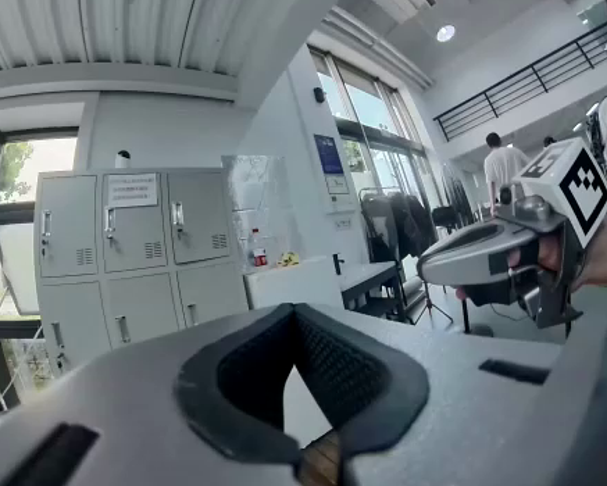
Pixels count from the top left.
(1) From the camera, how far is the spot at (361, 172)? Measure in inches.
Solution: 112.6 in
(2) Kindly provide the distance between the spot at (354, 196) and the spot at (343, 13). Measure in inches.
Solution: 137.2 in
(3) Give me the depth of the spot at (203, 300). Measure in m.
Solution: 0.872 m
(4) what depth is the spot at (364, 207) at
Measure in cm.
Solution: 221.7 cm
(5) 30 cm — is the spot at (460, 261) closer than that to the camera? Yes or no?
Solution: yes
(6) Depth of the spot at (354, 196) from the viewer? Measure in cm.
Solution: 219.4 cm
